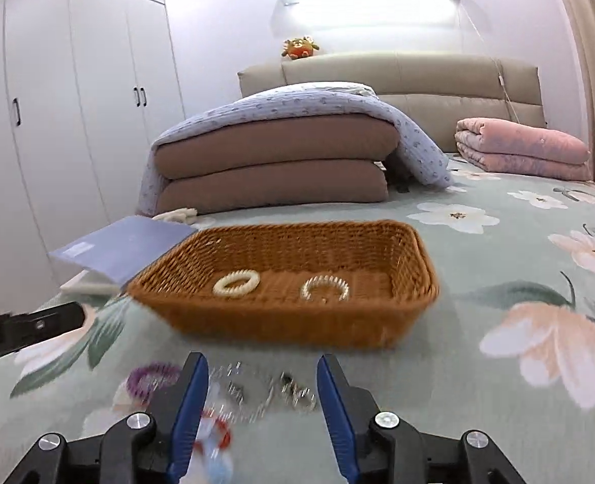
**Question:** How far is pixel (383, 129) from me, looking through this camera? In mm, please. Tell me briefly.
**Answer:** The z-distance from the camera to pixel (383, 129) is 695mm.

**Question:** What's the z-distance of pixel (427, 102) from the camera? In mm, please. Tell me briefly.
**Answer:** The z-distance from the camera to pixel (427, 102) is 1519mm.

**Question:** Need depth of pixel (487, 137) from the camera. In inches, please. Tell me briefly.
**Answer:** The camera sees pixel (487, 137) at a depth of 41.2in.

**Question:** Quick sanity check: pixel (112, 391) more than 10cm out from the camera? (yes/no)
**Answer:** Yes

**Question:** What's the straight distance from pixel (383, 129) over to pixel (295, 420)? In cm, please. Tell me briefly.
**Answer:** Measured point to point, pixel (383, 129) and pixel (295, 420) are 67.0cm apart.

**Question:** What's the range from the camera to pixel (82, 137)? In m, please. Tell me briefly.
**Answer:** The distance from the camera to pixel (82, 137) is 1.163m.

